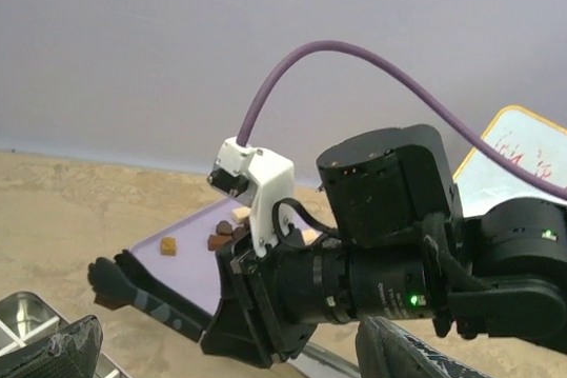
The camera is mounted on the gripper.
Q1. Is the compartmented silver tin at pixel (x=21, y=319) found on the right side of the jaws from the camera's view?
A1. no

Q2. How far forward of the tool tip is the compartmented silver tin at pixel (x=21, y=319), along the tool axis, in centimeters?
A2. 17.4cm

